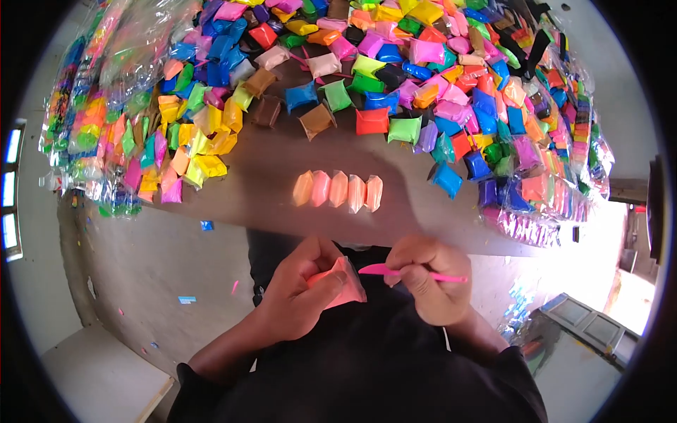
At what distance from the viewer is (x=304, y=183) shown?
316mm

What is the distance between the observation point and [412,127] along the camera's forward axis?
314 millimetres

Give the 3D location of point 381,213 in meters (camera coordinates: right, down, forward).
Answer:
(0.082, 0.006, 0.373)

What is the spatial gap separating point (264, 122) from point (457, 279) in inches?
14.03

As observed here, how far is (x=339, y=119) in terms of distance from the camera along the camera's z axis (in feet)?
1.140

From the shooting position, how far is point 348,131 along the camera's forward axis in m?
0.353

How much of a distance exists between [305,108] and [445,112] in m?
0.248

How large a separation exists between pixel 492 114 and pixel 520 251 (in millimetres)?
336

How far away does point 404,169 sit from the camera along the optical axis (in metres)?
0.361

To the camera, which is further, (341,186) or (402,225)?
(402,225)

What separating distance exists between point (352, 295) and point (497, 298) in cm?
148.8

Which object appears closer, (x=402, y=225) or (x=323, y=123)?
(x=323, y=123)

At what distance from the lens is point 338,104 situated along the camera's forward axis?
32.8 cm

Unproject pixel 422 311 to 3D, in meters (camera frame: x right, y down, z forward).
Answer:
(0.089, 0.101, 0.188)

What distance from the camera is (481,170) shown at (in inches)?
13.06

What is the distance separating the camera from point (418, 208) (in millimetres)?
368

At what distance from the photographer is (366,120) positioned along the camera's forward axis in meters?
0.323

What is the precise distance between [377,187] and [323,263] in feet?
0.469

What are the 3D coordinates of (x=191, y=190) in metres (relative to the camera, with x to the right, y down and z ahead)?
(-0.283, -0.041, 0.364)

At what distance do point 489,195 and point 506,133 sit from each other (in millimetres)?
139
